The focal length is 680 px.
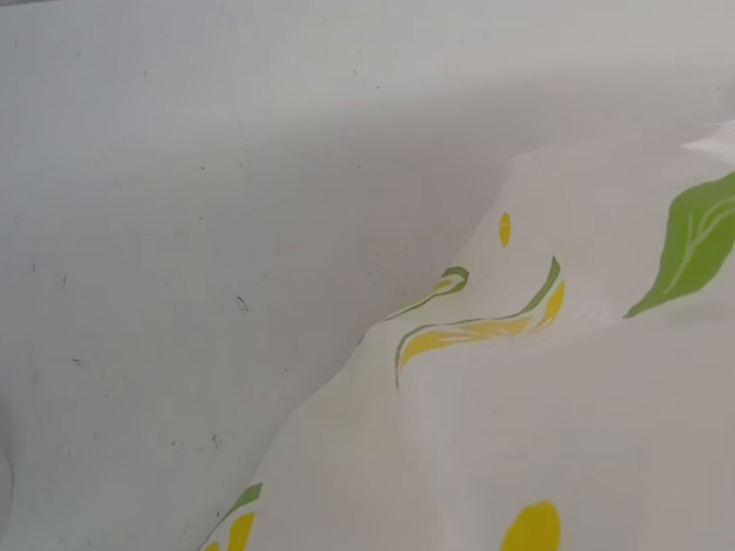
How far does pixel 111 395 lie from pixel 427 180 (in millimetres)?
194

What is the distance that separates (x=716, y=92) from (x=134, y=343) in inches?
15.39

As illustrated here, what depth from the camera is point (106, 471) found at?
0.358 meters

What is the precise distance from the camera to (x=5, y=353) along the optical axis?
38.8cm

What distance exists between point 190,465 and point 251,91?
21.1cm

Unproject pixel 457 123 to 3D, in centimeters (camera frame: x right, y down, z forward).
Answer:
(6.2, -9.0, 43.5)

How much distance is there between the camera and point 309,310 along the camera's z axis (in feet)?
1.262

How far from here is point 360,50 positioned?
460 millimetres

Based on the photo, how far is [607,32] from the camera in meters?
0.460

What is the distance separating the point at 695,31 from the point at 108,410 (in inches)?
17.08

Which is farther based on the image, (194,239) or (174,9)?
(174,9)

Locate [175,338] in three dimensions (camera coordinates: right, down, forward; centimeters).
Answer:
(-8.9, 3.1, 38.4)

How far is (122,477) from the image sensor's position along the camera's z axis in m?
0.356

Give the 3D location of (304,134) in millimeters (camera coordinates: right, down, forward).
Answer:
(-31, -78, 435)

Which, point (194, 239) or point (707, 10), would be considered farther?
point (707, 10)

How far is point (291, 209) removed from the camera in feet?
1.356

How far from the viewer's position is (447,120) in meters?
0.436

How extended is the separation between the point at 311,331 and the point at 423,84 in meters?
0.173

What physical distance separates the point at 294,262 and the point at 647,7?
312 mm

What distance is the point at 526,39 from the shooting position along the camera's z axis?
459 mm
